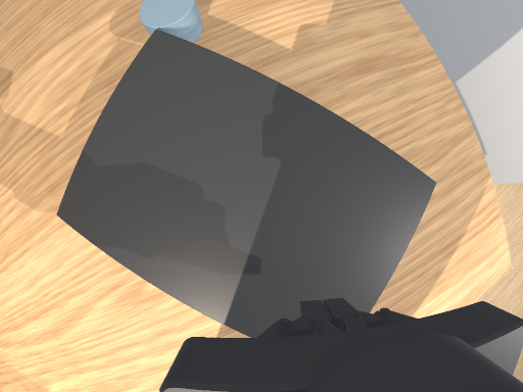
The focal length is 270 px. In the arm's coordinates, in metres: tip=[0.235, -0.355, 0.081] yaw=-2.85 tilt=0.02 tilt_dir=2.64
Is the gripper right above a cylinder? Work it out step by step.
Cylinder: pixel (172, 17)
Where the gripper would land: (309, 287)
Gap right in the picture ≈ -0.096 m
Gap up in the picture ≈ 0.200 m
Picture right, in the arm's axes = (cos(yaw), sin(yaw)) = (cos(-2.85), sin(-2.85)) = (-0.958, -0.287)
Picture up, in the arm's axes = (-sin(yaw), cos(yaw)) = (0.287, -0.958)
Move = gap right × picture right + gap up × picture up = -0.096 × (-0.958, -0.287) + 0.200 × (0.287, -0.958) = (0.149, -0.164) m
Target = tip + move = (0.235, -0.355) + (0.149, -0.164) = (0.384, -0.519) m
Distance to move = √(0.149² + (-0.164)²) = 0.222 m
Lined up (within 0.02 m)? 0.222 ≥ 0.02, so no
